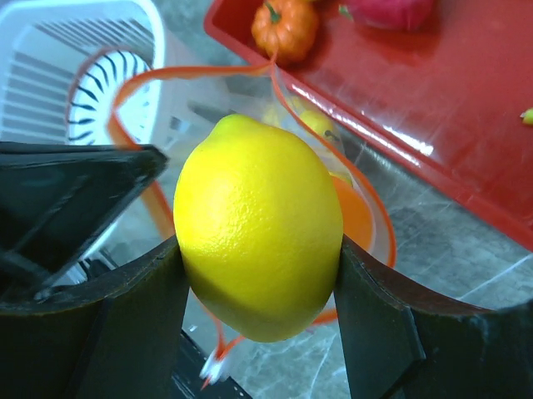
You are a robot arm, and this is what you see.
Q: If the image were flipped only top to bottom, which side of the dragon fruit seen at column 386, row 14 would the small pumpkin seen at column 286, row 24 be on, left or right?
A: left
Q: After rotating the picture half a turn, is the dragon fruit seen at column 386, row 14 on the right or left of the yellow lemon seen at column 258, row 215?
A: left
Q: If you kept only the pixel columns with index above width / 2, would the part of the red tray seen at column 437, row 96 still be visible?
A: yes
